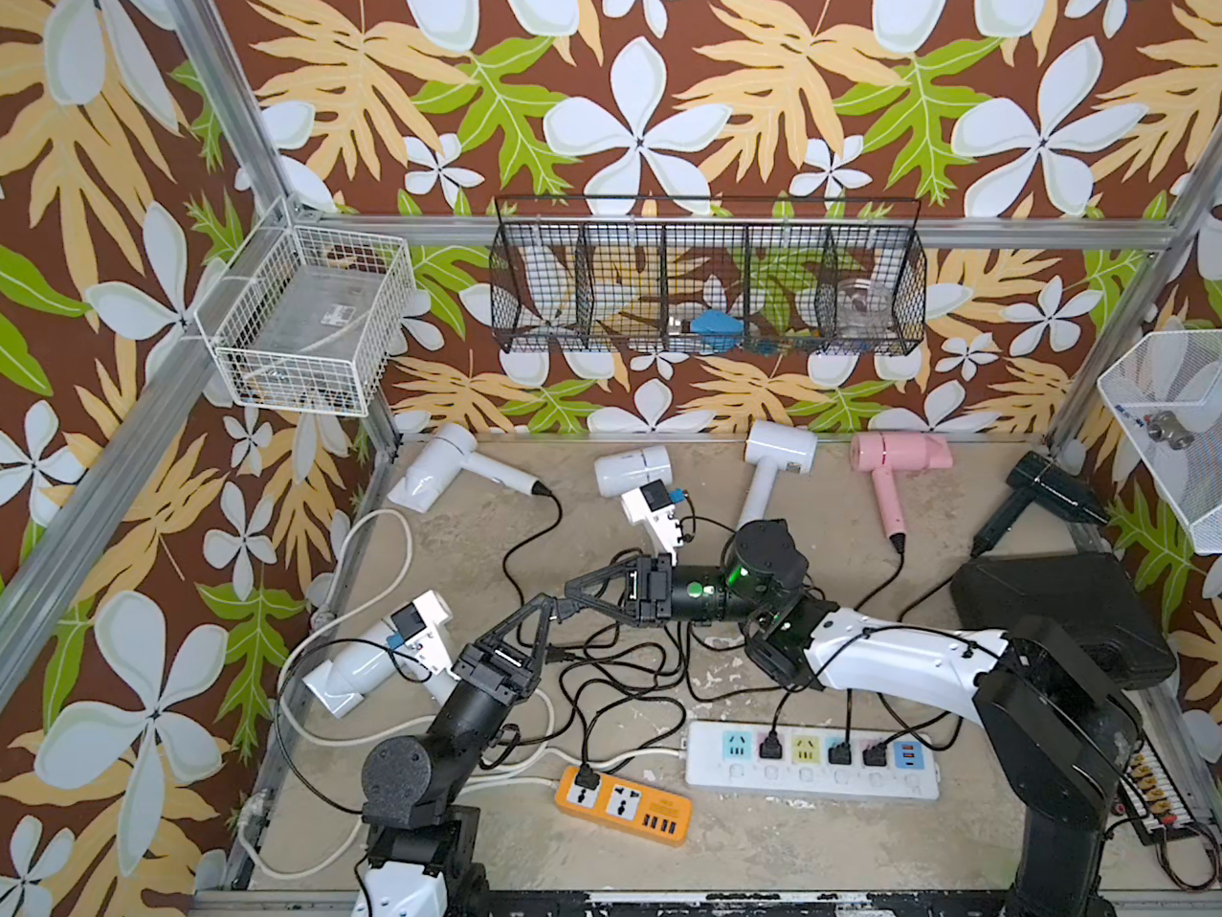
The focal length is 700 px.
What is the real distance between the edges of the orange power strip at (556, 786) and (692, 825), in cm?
16.6
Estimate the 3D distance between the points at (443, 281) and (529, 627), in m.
0.60
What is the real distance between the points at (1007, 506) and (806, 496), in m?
0.32
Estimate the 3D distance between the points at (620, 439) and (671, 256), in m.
0.39
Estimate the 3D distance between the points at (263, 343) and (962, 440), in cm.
107.3
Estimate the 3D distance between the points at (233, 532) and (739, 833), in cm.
71.2
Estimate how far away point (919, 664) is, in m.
0.56
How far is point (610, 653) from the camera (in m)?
0.97
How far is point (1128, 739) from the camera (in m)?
0.51
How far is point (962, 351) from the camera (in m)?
1.13
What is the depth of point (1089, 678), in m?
0.52
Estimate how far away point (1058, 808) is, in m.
0.50
